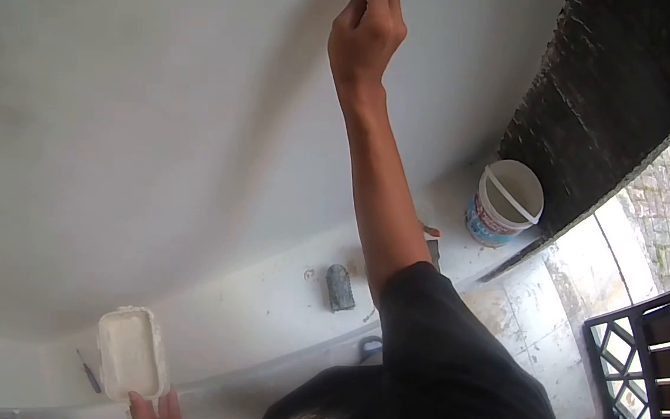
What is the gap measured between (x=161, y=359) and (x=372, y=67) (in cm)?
45.4

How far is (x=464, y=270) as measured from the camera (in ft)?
3.129

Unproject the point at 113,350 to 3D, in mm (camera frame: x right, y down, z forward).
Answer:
(-334, 225, 453)

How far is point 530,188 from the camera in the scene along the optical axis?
0.829 meters

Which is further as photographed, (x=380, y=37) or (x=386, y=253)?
(x=386, y=253)

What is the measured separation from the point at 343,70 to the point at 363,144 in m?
0.078

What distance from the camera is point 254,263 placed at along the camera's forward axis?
99.1 cm

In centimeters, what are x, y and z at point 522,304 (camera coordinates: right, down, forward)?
(86.2, 42.2, 143.9)

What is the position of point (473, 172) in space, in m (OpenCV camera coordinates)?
(0.435, -0.110, 1.067)

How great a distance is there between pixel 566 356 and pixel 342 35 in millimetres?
1708

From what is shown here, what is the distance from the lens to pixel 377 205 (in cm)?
38.4

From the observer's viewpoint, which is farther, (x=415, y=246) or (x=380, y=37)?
(x=415, y=246)

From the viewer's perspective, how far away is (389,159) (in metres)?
0.379

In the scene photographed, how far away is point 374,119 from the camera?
1.196ft

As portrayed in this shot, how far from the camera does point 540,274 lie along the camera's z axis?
1502mm

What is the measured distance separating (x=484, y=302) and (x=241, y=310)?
3.495ft

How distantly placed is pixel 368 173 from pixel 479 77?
843 mm

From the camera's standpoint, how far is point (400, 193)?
1.277 feet

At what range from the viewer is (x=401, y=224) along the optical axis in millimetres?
383

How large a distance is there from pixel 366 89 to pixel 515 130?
2.516 ft
